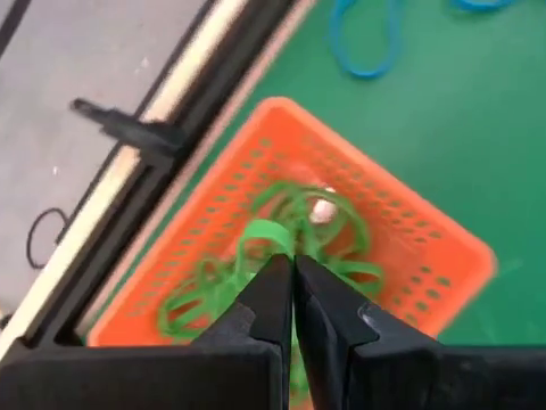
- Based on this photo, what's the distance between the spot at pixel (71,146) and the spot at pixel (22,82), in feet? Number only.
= 1.1
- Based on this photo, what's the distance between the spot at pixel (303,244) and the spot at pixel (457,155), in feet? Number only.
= 0.3
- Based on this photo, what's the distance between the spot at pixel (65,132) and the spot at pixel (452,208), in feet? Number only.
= 4.3
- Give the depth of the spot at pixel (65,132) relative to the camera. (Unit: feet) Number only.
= 4.0
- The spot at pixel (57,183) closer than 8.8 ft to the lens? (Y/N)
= Y.
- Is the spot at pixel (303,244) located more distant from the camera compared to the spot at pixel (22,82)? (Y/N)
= N.
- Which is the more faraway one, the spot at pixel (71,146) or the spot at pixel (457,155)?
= spot at pixel (71,146)
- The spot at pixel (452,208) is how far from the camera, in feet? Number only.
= 0.6
